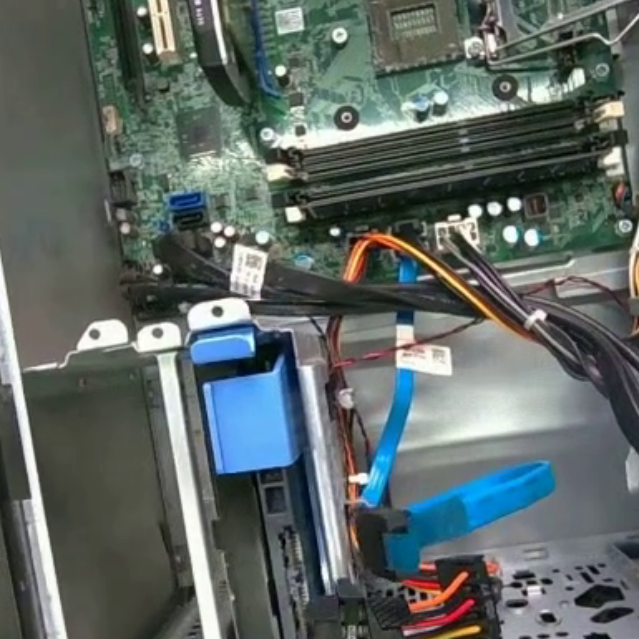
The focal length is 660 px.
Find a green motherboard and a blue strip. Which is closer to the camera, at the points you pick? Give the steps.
Green motherboard: pixel (369, 68), depth ≈ 31.3 cm
Blue strip: pixel (379, 473), depth ≈ 26.7 cm
Depths: 26.7 < 31.3
Answer: blue strip
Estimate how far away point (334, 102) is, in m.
0.315
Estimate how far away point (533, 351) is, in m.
0.329
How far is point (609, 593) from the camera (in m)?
0.283
